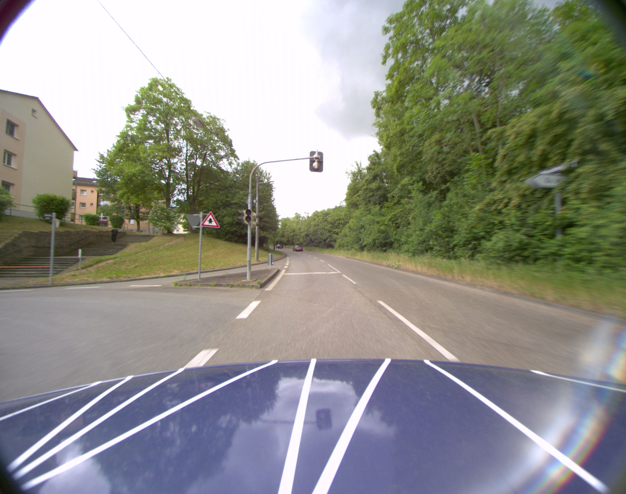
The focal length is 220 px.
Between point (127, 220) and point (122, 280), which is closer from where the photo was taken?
point (122, 280)

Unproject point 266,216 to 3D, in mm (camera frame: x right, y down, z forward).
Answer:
(-7219, -5035, 33001)

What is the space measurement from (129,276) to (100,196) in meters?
49.3

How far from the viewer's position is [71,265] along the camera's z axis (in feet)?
48.9

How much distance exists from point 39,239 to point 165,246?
8202 mm

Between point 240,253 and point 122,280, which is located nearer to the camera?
point 122,280

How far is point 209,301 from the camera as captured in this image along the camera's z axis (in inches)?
282

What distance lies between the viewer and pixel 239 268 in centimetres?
1934

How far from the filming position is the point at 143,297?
8250 millimetres

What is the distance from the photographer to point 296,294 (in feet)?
25.3

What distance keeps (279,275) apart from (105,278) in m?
10.6

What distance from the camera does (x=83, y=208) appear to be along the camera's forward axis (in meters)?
46.2

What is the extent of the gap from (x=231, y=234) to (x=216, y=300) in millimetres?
26531

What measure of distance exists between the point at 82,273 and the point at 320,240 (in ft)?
125

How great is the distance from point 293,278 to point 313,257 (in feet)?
59.6

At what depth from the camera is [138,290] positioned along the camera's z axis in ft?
31.3

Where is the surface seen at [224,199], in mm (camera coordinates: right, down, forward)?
(-13893, -7689, 33836)

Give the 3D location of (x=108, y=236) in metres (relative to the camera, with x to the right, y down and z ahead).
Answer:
(-21.95, -1.37, 23.48)

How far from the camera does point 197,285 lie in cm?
1050

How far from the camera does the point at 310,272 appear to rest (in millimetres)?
14328

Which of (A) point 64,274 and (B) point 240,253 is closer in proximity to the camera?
(A) point 64,274

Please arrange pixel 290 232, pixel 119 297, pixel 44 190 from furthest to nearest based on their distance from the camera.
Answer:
pixel 290 232 > pixel 44 190 > pixel 119 297

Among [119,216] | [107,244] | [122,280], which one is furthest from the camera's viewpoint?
[119,216]
